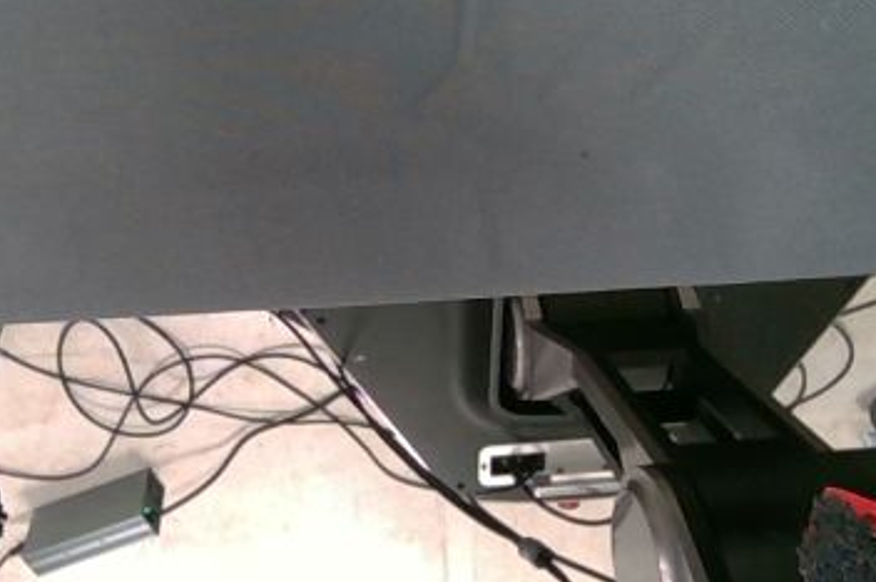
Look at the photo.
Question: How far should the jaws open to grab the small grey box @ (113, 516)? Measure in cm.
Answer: In reality, the small grey box @ (113, 516) is 9.2 cm wide.

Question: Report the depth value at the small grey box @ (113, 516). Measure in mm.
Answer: Relative to the camera, the small grey box @ (113, 516) sits at a depth of 1401 mm.

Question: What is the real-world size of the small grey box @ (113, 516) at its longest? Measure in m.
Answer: The real-world length of the small grey box @ (113, 516) comes to approximately 0.219 m.

